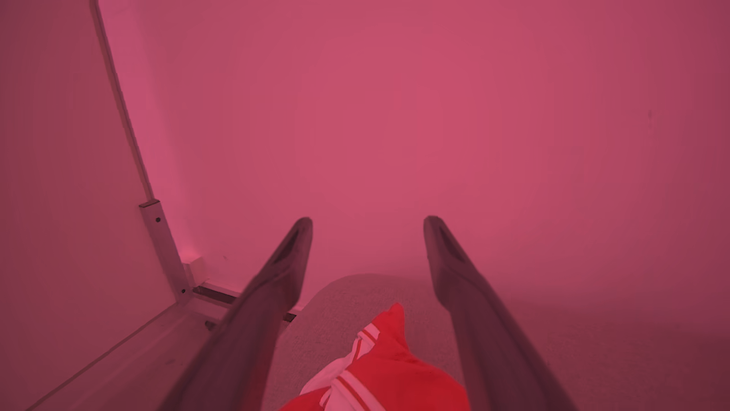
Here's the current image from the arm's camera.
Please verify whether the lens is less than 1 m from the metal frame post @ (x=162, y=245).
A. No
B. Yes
B
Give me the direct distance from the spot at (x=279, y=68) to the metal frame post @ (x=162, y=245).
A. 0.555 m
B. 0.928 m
A
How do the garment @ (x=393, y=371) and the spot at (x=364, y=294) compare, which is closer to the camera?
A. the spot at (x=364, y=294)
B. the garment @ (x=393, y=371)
B
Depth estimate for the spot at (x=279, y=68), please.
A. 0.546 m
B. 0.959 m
A
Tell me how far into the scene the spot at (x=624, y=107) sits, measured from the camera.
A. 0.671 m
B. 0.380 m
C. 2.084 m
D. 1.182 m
B
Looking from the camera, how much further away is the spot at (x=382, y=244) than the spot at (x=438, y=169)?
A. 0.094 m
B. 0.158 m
A
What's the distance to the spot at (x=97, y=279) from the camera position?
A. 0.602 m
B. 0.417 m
A
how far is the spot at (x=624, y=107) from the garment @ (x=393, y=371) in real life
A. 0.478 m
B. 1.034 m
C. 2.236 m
A
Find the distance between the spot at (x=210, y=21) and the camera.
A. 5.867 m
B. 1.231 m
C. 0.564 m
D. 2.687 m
C
